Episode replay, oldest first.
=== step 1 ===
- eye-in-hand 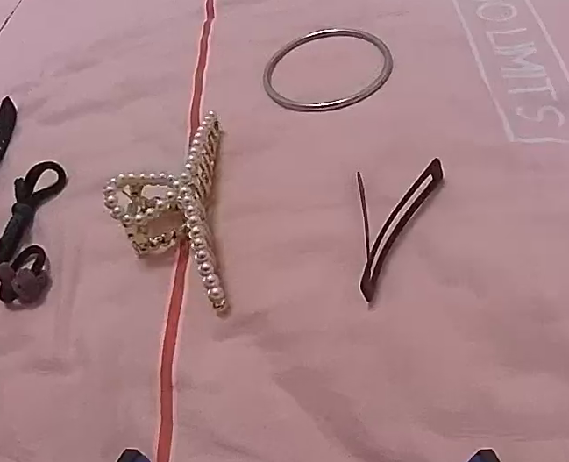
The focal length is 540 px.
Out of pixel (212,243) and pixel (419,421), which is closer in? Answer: pixel (419,421)
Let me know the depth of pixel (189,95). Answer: 32.3 centimetres
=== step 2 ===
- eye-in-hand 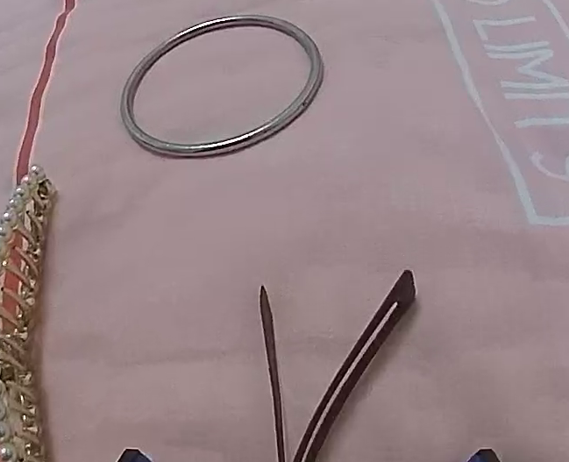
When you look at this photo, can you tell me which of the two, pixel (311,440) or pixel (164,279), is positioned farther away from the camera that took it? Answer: pixel (164,279)
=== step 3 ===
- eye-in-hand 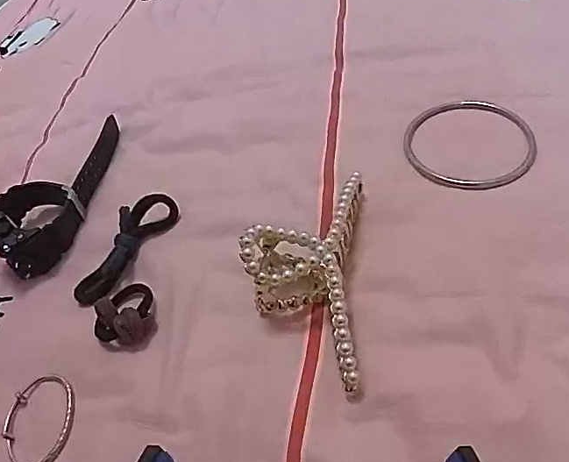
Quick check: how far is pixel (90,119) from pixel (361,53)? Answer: 22.1 centimetres
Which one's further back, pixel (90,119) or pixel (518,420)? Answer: pixel (90,119)
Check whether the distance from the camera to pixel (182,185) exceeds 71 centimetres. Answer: no
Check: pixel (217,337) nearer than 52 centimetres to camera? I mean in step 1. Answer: yes
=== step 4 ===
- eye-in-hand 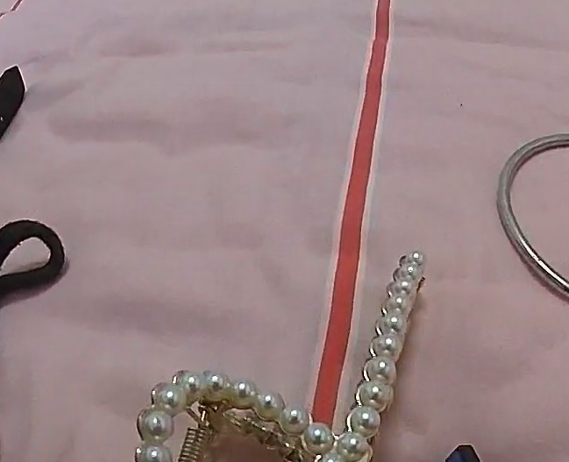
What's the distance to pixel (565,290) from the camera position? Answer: 12.7 centimetres
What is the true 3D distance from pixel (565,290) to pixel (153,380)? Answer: 11.0 centimetres
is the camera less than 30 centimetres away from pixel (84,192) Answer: yes
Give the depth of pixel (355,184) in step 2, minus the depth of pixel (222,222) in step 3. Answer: -14.6 centimetres
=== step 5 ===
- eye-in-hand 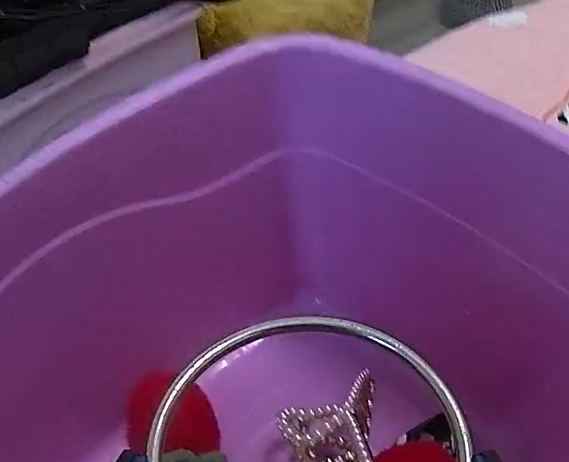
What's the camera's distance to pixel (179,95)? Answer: 25.1 centimetres
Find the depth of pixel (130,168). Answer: 24.9 centimetres
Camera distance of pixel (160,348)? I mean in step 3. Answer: 25.5 centimetres
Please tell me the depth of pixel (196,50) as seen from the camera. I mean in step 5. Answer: 110.4 centimetres
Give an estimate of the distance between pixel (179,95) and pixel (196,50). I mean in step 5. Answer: 92.4 centimetres
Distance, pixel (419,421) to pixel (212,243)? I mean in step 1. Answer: 12.3 centimetres
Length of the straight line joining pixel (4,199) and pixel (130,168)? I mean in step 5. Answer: 6.3 centimetres
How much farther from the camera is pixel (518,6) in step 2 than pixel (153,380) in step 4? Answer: 5.2 centimetres
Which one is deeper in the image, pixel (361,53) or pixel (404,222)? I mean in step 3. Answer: pixel (361,53)
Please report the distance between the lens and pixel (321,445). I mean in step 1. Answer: 18.5 centimetres
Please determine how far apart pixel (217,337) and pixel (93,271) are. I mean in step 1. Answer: 8.8 centimetres
